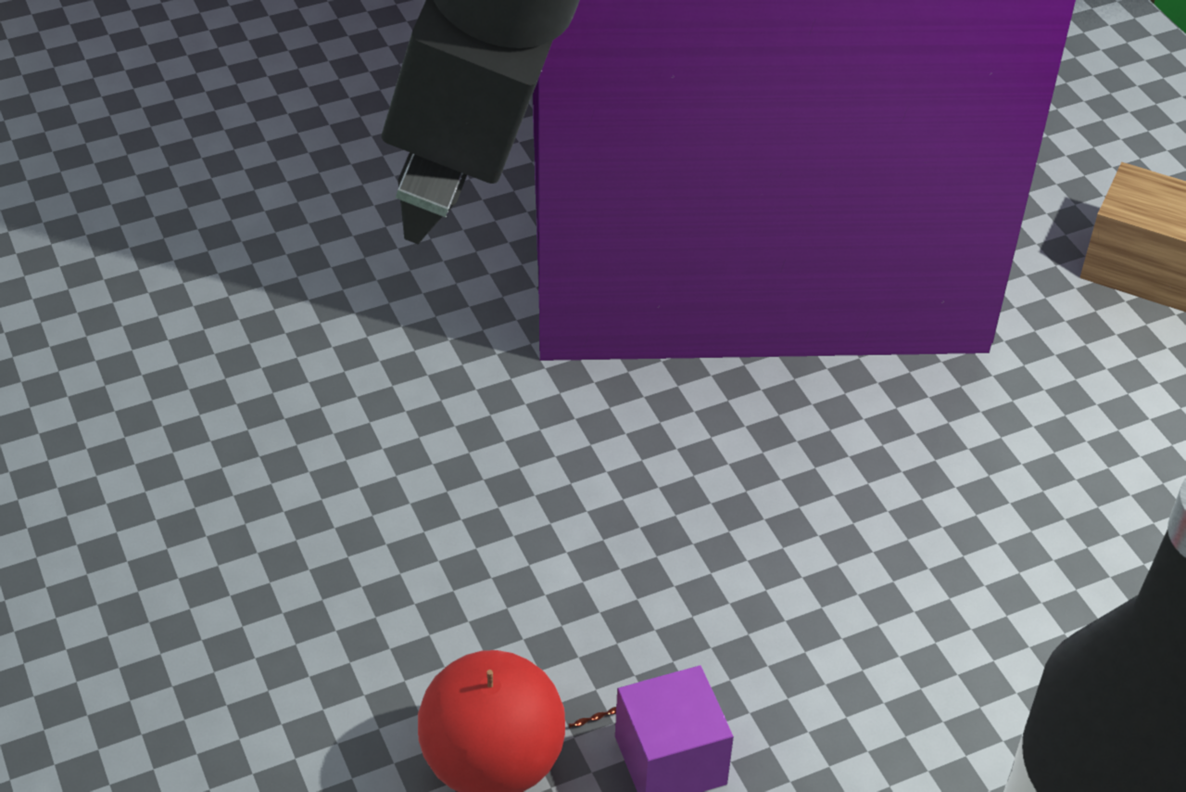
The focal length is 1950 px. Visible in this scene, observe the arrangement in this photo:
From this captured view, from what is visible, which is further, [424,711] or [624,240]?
[624,240]

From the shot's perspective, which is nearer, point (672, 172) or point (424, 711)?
point (424, 711)

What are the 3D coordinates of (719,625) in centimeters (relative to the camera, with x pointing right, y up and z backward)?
(6.2, -11.2, -95.5)

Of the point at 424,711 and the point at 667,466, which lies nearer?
the point at 424,711

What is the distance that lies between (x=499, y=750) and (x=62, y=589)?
25.7 cm

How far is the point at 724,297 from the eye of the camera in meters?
1.04

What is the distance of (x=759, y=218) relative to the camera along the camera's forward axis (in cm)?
100.4

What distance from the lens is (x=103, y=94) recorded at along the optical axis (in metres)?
1.23

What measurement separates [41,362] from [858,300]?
0.45 m

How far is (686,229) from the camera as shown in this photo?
1.01m

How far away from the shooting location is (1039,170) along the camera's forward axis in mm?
1194

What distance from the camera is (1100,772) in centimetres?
68.3

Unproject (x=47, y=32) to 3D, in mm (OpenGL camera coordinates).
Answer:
(-355, 236, -1268)

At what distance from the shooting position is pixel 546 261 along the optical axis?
3.349 ft

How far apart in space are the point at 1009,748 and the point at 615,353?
0.31m

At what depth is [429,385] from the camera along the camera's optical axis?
3.480 feet

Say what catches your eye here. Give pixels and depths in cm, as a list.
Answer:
- cube [674,734]: 86.4 cm

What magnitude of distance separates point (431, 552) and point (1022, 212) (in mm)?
351
